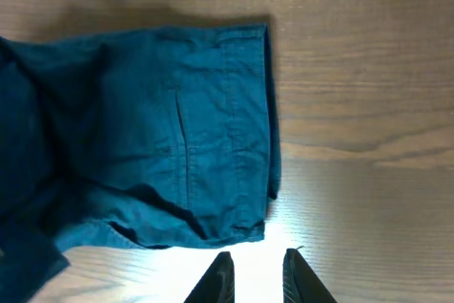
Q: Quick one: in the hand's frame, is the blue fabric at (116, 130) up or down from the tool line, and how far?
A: Down by 4.5 centimeters
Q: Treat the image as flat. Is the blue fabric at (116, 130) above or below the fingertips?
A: Above
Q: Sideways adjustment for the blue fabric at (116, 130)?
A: Left by 16.3 centimeters
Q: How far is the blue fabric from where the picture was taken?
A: 35.5 centimeters
